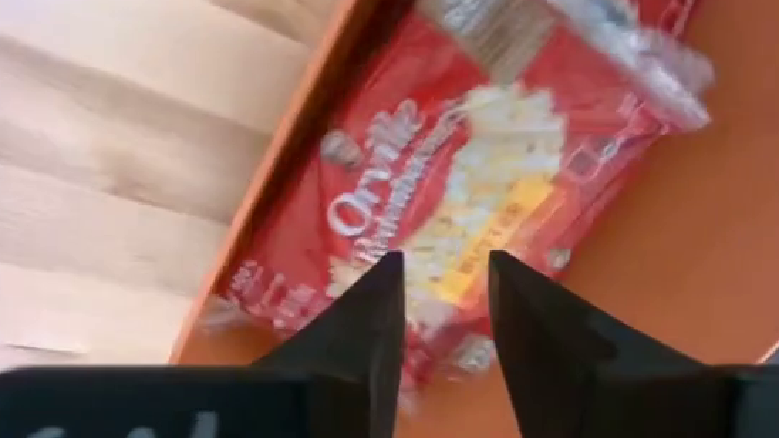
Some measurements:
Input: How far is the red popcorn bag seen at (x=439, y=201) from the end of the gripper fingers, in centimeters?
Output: ~5.3 centimetres
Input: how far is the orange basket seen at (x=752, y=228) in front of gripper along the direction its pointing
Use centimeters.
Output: ~6.3 centimetres
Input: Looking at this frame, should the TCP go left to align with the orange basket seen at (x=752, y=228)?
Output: no
